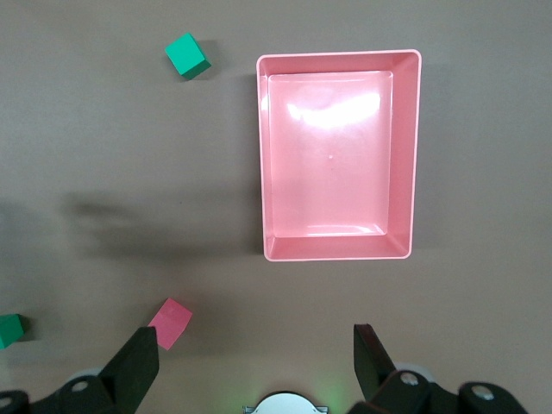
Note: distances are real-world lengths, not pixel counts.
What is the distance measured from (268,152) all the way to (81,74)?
0.364 metres

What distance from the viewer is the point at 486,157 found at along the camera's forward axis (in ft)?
1.964

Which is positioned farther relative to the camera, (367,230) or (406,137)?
(367,230)

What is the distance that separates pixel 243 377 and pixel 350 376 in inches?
9.06

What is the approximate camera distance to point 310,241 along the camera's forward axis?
2.039 ft

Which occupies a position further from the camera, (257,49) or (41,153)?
(41,153)

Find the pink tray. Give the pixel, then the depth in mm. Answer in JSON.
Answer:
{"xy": [404, 155], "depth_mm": 543}

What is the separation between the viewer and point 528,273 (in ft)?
2.117

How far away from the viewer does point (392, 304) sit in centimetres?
66.9

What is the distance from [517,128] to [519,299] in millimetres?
337

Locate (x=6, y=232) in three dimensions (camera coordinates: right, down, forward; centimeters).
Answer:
(-54.4, 4.8, 66.2)

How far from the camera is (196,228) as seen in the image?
25.53 inches

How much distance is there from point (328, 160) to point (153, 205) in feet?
1.126

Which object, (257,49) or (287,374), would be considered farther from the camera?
(287,374)

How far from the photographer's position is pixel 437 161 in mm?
604

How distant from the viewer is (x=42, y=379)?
0.738m

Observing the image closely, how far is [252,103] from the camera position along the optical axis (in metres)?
0.594

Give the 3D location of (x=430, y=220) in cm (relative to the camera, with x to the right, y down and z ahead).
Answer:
(28.9, 2.3, 62.8)
